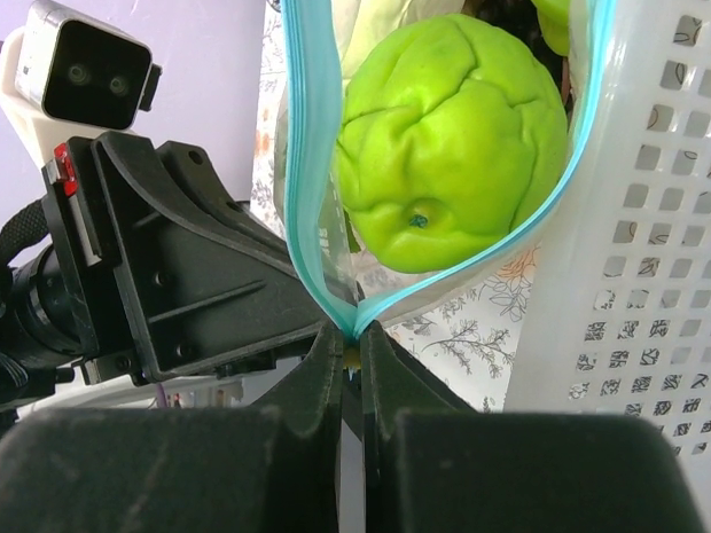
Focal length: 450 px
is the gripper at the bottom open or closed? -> closed, pinching the bag's edge
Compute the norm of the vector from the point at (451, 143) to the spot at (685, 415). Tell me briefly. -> Roughly 138 mm in a straight line.
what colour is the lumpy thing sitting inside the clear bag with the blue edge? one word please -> green
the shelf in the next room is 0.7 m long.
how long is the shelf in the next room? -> the shelf in the next room is 0.7 m long.
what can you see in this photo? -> a lumpy green toy vegetable in a clear blue-edged bag, a white plastic basket with square holes, a patterned cloth and some black robot gripper parts.
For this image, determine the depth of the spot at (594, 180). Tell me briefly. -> The camera is 120 mm from the spot at (594, 180).
